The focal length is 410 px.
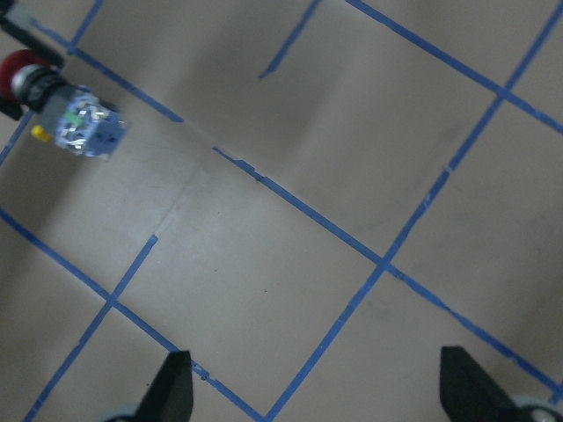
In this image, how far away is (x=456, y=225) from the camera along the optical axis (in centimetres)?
46.8

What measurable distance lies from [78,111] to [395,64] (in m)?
0.35

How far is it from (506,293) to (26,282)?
23.32 inches

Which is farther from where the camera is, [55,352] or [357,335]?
[55,352]

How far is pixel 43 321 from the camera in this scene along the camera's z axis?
531 millimetres

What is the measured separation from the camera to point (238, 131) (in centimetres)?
50.4

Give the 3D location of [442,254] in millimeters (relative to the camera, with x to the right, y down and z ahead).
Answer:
(183, 50, 469)

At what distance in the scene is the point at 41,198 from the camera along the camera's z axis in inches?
21.10

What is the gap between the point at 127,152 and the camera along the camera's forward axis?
0.52 meters

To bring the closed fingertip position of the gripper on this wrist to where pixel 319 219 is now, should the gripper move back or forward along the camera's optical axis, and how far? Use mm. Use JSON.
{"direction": "forward", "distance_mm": 328}

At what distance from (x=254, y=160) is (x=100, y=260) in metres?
0.24

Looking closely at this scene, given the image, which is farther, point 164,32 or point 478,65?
point 164,32

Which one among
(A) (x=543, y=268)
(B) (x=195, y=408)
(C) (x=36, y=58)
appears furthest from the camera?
(B) (x=195, y=408)

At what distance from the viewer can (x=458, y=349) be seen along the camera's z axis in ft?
0.46

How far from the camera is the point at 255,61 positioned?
0.50m

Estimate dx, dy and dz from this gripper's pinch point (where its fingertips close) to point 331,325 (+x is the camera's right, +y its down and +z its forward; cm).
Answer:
(4.5, 7.8, 32.3)

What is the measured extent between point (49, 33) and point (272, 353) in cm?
50.7

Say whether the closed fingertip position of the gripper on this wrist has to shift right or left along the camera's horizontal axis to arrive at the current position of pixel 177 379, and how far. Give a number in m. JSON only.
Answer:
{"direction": "left", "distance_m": 0.045}

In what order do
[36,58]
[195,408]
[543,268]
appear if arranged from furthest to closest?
[195,408]
[543,268]
[36,58]

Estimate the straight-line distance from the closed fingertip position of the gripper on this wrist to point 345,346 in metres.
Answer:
0.34

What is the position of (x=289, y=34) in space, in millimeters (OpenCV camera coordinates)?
(8, -215, 498)

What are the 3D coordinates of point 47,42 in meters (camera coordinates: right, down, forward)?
(-0.314, -0.224, 0.540)

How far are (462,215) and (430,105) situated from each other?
5.20 inches

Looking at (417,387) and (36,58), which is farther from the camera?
(417,387)

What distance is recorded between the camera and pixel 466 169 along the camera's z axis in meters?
0.47

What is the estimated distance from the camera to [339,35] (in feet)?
1.61

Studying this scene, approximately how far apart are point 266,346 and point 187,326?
101mm
